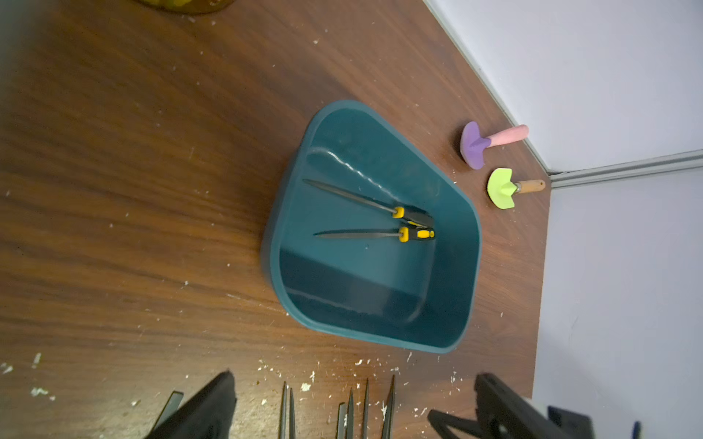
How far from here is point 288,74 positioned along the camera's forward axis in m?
0.233

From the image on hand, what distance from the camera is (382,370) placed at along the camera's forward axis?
299mm

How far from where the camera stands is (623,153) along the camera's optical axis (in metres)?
0.579

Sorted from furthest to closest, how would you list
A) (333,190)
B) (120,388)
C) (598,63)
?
(598,63)
(333,190)
(120,388)

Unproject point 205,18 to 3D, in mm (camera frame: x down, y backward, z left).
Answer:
(-159, -192, 113)

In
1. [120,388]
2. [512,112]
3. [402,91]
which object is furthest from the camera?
[512,112]

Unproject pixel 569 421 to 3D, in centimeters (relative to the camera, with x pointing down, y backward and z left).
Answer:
(12.3, -17.5, -15.5)

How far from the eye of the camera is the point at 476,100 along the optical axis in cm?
45.2

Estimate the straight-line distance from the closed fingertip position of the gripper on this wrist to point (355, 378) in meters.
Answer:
0.203

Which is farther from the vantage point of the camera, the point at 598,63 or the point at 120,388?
the point at 598,63

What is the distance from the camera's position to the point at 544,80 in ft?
1.499

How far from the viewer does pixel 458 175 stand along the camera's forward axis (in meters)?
0.409

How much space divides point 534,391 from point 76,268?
0.841m

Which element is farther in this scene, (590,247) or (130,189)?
(590,247)

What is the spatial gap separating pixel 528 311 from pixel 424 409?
40.4 centimetres

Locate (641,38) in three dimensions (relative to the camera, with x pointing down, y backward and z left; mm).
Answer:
(-278, -368, -430)

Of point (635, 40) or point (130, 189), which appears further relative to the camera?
point (635, 40)

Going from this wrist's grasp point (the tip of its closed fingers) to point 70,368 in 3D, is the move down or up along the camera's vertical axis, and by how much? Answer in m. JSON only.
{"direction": "down", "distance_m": 0.023}

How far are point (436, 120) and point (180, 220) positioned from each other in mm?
357

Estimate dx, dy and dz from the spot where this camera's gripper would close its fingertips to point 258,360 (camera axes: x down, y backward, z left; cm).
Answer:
(4.9, -11.7, 8.0)

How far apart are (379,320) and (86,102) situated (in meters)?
0.292

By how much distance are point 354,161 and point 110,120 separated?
0.190 meters

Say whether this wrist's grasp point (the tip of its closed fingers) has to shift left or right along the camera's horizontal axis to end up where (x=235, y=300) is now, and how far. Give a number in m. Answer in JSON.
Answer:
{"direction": "left", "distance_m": 0.095}

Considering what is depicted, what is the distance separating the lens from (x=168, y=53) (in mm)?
178

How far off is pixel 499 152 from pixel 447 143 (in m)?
0.183

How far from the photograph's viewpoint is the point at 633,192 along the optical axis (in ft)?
1.954

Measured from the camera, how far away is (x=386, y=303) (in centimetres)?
30.0
